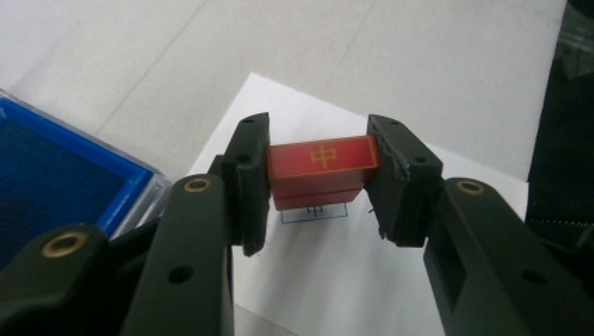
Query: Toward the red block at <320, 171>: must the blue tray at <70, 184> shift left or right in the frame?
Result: right
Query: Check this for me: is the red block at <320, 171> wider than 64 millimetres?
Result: No.
